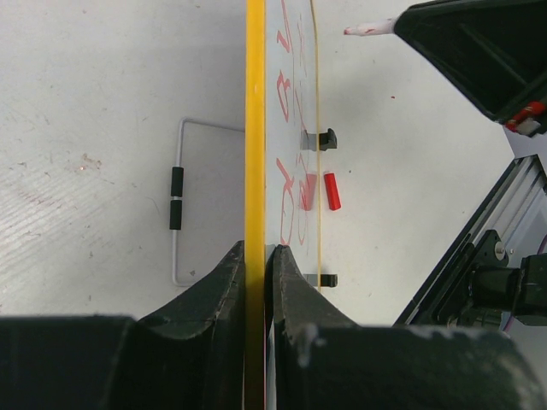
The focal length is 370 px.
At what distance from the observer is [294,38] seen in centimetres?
20.1

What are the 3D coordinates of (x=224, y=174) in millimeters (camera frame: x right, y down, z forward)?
(-47, -29, 359)

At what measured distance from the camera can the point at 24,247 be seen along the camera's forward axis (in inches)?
10.66

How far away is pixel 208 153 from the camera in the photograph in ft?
1.15

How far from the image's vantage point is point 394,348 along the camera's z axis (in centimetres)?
3.2

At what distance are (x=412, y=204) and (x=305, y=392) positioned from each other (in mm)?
504

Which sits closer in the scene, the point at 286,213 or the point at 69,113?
the point at 286,213

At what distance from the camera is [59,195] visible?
28.6cm

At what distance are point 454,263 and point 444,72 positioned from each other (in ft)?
1.29

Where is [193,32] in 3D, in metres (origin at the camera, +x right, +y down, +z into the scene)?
(-0.076, -0.165, 0.354)

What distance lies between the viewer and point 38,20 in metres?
0.29

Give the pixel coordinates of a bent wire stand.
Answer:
(177, 198)

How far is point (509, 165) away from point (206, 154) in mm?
567

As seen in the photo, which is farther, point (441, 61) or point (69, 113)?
point (69, 113)

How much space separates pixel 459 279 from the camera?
52.5 cm

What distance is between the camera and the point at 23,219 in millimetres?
272

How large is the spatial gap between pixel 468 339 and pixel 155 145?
0.32m

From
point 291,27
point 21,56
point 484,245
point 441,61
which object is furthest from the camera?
point 484,245
